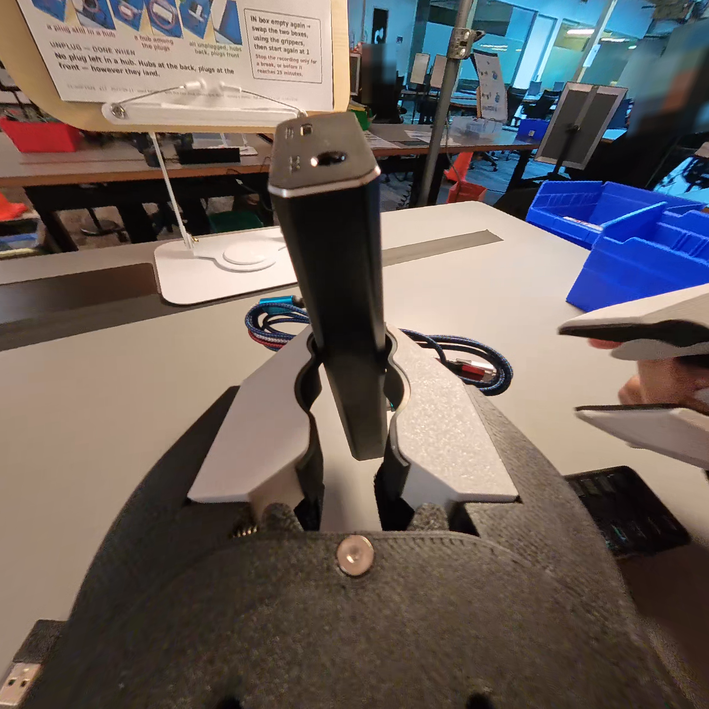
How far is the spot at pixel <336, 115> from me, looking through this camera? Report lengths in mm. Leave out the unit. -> 82
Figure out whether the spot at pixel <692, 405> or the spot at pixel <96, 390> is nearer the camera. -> spot at pixel <692, 405>
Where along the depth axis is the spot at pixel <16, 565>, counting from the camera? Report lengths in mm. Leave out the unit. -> 167
